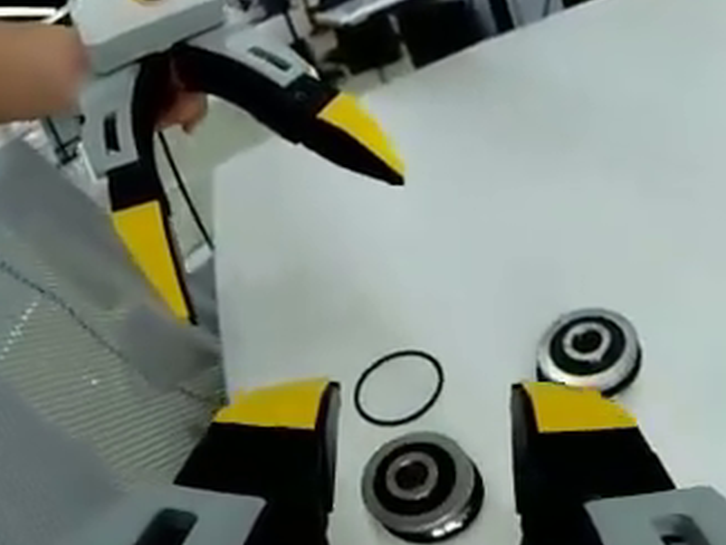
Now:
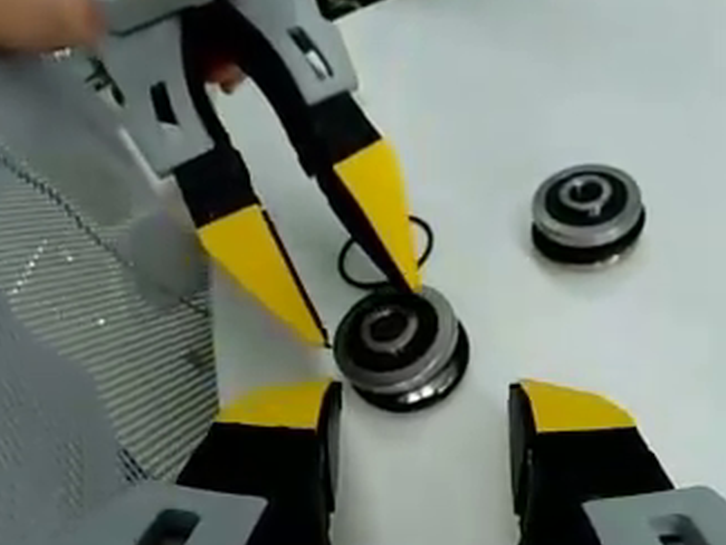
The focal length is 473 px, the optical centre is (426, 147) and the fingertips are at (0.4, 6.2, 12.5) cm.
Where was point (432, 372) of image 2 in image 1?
[453, 514]
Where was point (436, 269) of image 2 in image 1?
[446, 405]
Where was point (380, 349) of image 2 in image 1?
[405, 497]
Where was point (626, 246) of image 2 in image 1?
[623, 387]
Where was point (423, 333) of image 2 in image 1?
[443, 483]
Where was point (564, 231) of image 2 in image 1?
[568, 379]
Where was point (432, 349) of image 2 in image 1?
[451, 495]
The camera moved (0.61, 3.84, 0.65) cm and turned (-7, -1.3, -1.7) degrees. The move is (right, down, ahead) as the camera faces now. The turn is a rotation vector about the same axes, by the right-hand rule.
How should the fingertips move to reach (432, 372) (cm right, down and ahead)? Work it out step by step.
Same point in image 1: (453, 514)
Lens distortion: too large to triangulate
Estimated depth ≈ 12.9 cm
Right of the camera ≈ 0.2 cm
Down from the camera ≈ 6.7 cm
From the fingertips = (right, down, depth) - fingertips = (0.2, 6.7, 12.9) - (0.4, 6.2, 12.5) = (-0.2, 0.5, 0.4) cm
Is that point where the fingertips would close? yes
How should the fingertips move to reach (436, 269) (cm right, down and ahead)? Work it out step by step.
Same point in image 1: (446, 405)
Lens distortion: too large to triangulate
Estimated depth ≈ 18.4 cm
Right of the camera ≈ 0.4 cm
Down from the camera ≈ 4.9 cm
From the fingertips = (right, down, depth) - fingertips = (0.4, 4.9, 18.4) - (0.4, 6.2, 12.5) = (0.0, -1.3, 5.9) cm
Is that point where the fingertips would close? no
